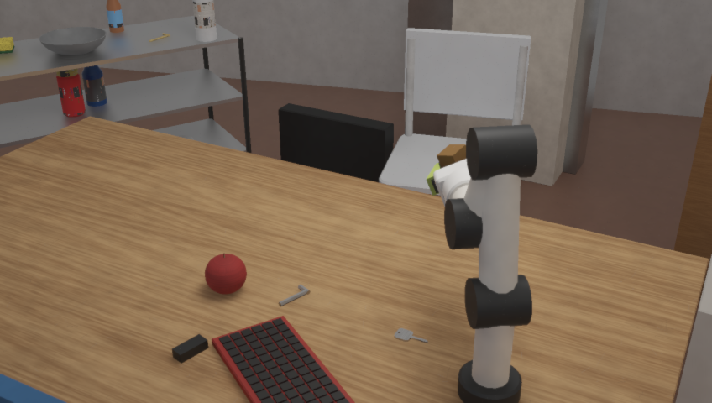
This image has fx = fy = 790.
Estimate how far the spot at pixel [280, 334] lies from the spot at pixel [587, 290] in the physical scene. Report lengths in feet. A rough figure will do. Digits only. 2
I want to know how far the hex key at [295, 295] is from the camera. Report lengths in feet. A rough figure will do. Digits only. 5
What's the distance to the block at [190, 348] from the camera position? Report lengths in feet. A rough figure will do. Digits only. 4
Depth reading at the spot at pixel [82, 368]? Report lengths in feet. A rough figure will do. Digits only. 4
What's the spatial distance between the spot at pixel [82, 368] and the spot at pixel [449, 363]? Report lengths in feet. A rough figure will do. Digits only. 2
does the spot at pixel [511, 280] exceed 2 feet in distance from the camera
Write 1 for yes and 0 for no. 1
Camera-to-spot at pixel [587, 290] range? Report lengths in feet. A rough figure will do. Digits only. 5
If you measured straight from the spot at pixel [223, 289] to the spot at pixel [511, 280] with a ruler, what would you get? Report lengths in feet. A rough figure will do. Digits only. 2
